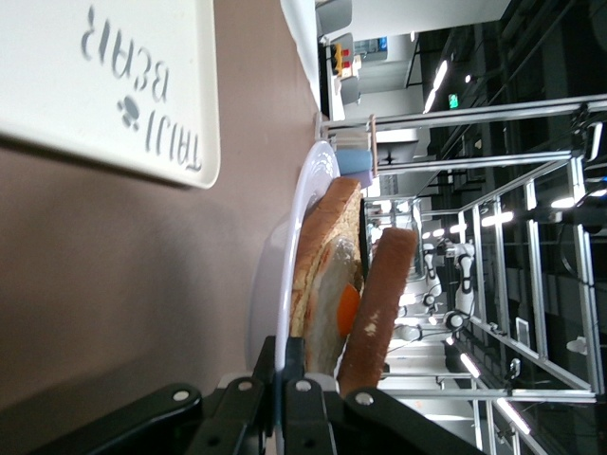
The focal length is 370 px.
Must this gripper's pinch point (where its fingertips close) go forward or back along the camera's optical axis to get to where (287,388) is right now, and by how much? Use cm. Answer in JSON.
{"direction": "back", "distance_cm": 4.7}

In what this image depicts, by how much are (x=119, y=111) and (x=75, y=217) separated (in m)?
0.071

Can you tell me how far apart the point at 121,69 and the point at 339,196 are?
148 millimetres

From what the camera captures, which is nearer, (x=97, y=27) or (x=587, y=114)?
(x=97, y=27)

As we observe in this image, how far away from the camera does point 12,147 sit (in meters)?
0.145

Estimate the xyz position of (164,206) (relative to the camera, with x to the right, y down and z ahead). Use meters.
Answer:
(-0.097, -0.018, 0.251)

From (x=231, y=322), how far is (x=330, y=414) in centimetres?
26.4

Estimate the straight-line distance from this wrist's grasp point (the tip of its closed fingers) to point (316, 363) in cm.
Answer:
2.9

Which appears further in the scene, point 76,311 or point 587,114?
point 587,114

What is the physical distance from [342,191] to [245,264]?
205mm

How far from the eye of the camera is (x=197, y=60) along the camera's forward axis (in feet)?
1.023

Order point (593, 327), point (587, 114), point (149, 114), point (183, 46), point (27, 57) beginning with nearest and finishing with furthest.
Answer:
point (27, 57)
point (149, 114)
point (183, 46)
point (587, 114)
point (593, 327)

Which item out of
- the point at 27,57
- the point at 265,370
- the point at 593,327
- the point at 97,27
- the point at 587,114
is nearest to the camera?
the point at 265,370

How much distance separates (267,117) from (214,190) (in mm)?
256

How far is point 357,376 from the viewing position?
0.158m

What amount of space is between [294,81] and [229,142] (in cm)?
48.0

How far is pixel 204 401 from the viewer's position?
0.378ft

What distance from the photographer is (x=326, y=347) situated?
191 millimetres

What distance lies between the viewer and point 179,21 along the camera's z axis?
285 mm

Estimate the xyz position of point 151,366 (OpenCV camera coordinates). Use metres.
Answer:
(-0.095, 0.082, 0.223)

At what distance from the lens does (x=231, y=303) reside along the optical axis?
1.189 ft

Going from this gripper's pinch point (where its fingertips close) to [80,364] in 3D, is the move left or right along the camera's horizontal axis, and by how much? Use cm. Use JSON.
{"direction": "left", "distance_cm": 9.5}

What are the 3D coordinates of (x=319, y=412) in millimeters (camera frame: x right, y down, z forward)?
(3, 49, 100)

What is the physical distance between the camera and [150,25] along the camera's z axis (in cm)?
24.4

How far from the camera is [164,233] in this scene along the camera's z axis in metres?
0.248

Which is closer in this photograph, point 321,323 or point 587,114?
point 321,323

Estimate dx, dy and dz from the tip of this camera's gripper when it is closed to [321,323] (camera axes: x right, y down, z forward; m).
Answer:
(0.018, -0.015, 0.026)
